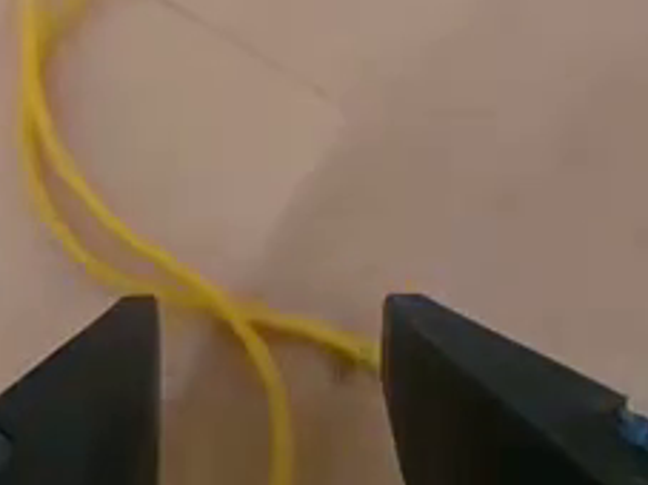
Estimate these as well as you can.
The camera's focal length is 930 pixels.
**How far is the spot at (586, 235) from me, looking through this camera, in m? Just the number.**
0.130

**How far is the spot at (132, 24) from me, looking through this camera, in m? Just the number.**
0.125

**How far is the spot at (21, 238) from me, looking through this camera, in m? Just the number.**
0.117

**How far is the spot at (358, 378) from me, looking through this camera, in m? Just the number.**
0.121

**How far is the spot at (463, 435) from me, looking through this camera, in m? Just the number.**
0.087

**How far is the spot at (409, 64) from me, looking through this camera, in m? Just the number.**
0.131

